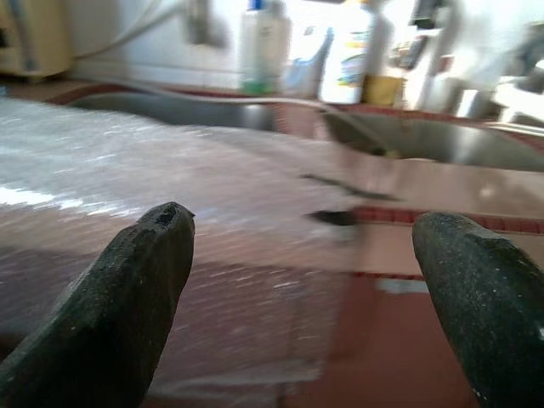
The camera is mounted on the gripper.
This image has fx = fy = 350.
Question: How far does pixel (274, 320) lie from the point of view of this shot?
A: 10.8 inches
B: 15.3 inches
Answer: B

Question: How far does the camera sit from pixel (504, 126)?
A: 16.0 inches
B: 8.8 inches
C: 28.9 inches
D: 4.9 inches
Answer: C

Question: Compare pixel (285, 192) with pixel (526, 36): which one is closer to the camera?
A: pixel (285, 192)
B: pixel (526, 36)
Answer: A

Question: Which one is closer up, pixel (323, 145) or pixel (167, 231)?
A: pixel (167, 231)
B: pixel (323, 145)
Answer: A

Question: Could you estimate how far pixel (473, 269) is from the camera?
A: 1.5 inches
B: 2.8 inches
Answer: B

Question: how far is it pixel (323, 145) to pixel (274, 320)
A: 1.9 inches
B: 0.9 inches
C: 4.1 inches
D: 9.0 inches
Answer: D

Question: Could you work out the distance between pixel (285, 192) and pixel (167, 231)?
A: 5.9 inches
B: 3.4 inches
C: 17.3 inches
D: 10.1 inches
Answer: D

